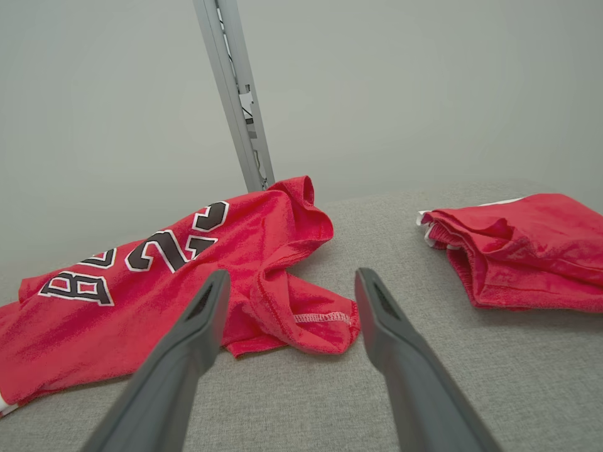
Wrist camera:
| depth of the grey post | 25.1 inches |
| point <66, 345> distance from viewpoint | 8.6 inches |
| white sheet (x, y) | not in frame |
